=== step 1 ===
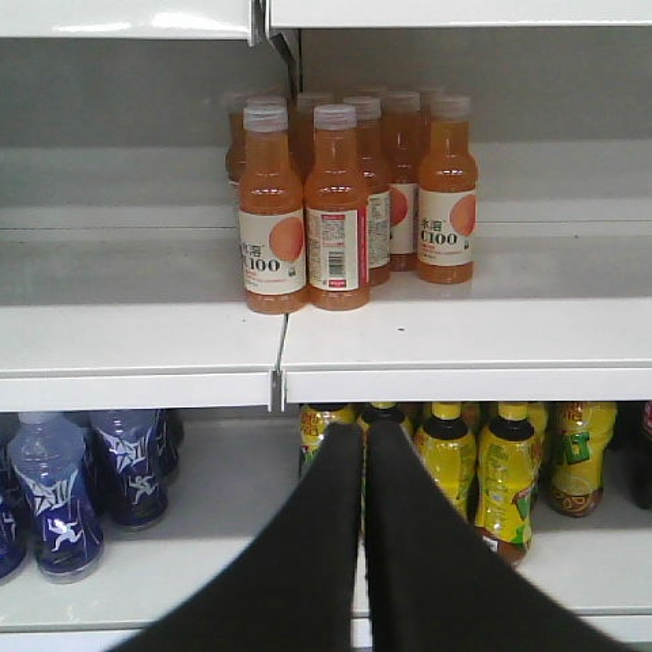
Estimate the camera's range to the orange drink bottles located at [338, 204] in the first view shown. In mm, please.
632mm
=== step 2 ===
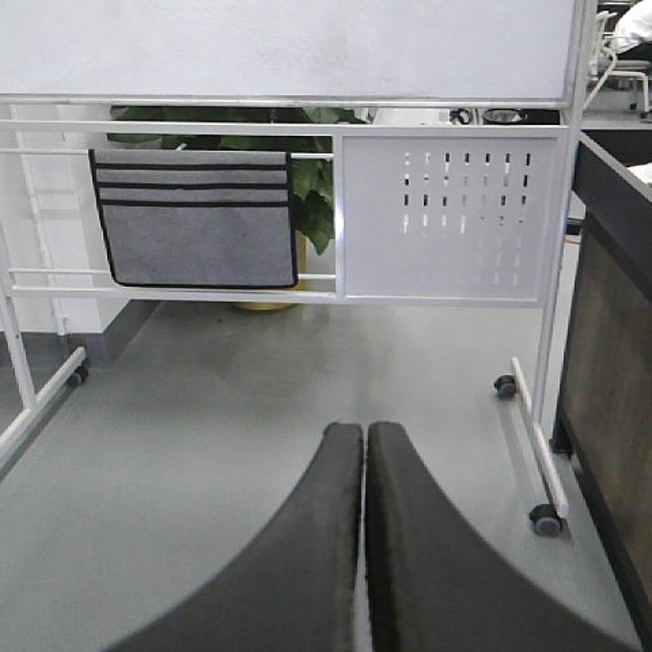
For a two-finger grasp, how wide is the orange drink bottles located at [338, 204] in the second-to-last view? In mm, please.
60mm
